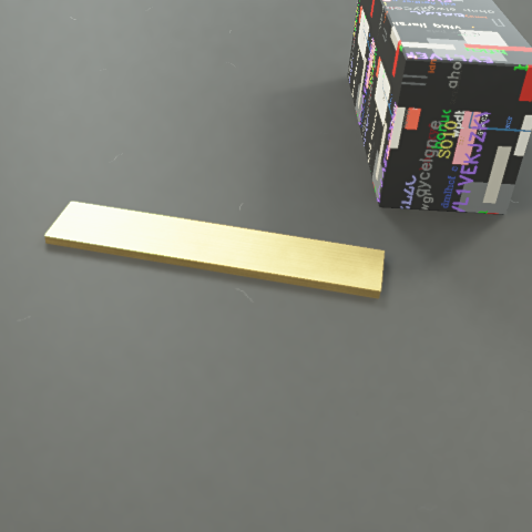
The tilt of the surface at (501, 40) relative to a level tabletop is 0 deg.
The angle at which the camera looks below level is 35 deg.
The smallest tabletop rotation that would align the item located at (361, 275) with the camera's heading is 83 deg.
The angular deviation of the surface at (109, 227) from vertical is 90 deg.
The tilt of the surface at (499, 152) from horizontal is 90 deg.
